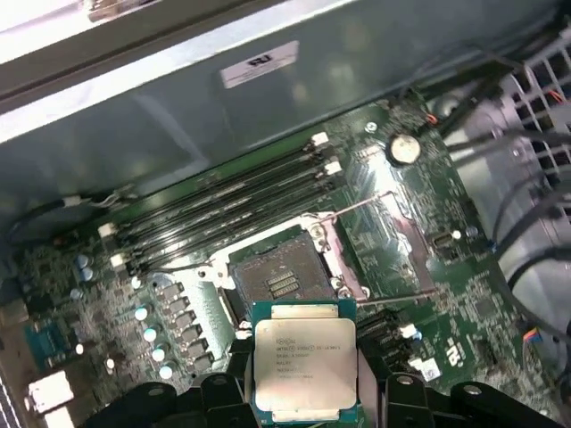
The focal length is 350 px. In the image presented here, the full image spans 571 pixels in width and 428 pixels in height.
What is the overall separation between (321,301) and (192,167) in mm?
128

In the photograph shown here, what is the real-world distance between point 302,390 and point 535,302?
0.705 ft

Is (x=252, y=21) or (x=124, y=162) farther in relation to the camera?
(x=124, y=162)

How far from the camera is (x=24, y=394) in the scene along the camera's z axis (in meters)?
0.20

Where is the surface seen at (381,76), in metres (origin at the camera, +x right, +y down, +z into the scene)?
(0.057, -0.085, 0.210)

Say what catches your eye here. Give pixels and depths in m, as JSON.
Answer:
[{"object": "cpu", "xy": [305, 367], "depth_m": 0.142}, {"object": "case wall", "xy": [179, 134], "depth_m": 0.168}, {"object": "socket", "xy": [281, 281], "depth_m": 0.238}]

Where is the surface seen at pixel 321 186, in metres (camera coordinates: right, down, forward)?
(0.025, -0.021, 0.241)

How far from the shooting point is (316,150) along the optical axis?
23.6 centimetres

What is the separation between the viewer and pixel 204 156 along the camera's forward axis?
215 mm

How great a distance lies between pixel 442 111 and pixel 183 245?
21.5cm

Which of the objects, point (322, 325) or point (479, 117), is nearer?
point (322, 325)

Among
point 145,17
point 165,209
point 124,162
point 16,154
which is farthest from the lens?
point 165,209

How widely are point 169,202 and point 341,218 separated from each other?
11.8 centimetres

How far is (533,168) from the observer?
0.26 meters

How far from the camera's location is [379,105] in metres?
0.25

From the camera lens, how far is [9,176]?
5.35 inches

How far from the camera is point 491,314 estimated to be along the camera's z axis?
245 mm

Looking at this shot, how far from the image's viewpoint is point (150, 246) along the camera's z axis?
237 millimetres
